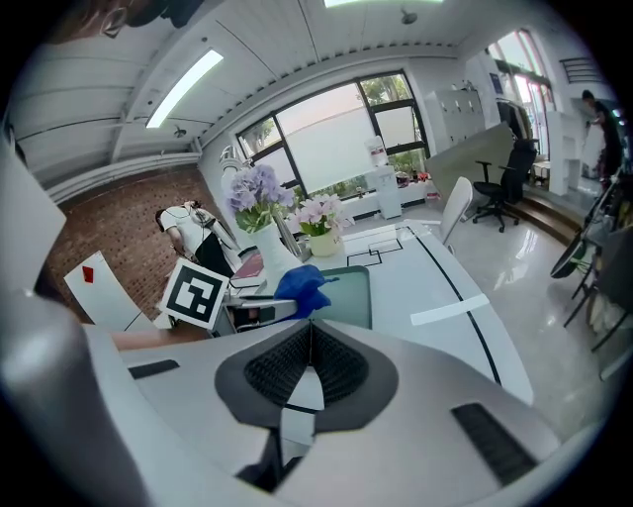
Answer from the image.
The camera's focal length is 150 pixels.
[request] Report the depth value at the cloth located at (301, 280). Use millimeters.
[reply] about 242 mm
[request] The spot at (365, 138) is how far from the camera? Use millimeters.
[reply] about 2267 mm
[request] Tell me the distance between the camera and the spot at (413, 169). Use millimeters.
[reply] about 2392 mm
[request] How far are the cloth located at (301, 280) and the spot at (438, 309) from each other? Use millimeters.
[reply] about 256 mm
